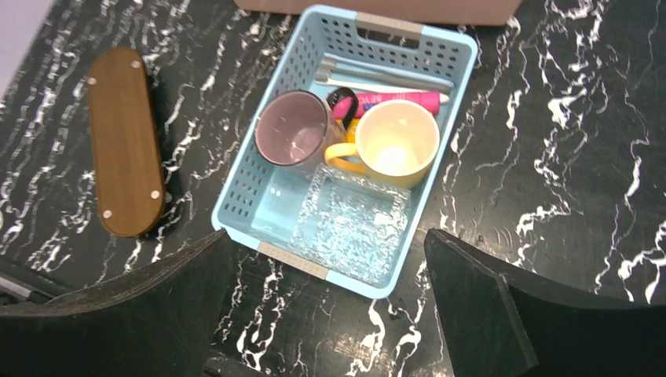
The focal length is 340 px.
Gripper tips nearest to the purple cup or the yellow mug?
The yellow mug
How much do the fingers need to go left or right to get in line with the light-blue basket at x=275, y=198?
Left by 73 millimeters
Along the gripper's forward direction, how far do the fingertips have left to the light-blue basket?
~205 millimeters
